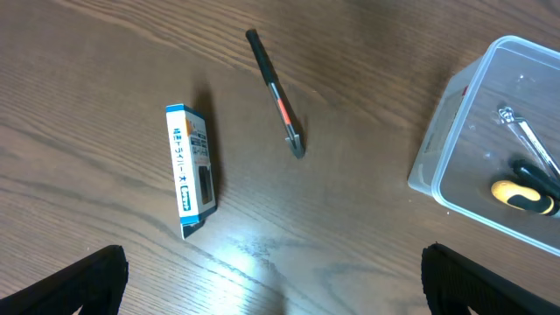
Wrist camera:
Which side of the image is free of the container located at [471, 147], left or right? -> Left
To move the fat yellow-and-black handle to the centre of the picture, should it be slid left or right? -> Left
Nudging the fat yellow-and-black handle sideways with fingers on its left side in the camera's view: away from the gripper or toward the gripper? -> Away from the gripper
